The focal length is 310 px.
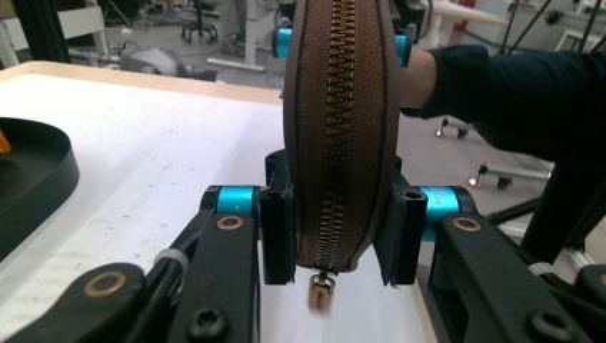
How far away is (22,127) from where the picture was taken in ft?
0.96

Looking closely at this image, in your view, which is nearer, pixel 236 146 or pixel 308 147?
pixel 308 147

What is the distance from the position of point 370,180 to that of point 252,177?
24.2 cm

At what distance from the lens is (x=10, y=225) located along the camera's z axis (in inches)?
8.09

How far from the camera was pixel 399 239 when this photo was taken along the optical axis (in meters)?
0.08

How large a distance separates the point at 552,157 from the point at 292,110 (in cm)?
40.6

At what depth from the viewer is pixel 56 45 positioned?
1.07 m

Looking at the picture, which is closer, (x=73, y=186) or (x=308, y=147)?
(x=308, y=147)

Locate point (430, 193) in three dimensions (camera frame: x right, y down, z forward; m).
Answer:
(0.036, 0.006, 0.086)

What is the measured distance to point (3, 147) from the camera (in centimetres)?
28.3

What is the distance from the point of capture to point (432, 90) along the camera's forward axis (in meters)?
0.30

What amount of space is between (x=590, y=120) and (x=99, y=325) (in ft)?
1.44

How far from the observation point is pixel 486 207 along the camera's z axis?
144.5 cm

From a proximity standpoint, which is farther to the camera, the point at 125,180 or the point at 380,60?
the point at 125,180

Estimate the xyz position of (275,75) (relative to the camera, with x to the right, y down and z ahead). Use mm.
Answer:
(-234, -805, 2587)

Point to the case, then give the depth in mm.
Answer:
[336,143], 82 mm

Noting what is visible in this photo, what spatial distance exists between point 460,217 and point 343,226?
0.100 ft

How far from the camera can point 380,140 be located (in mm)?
81
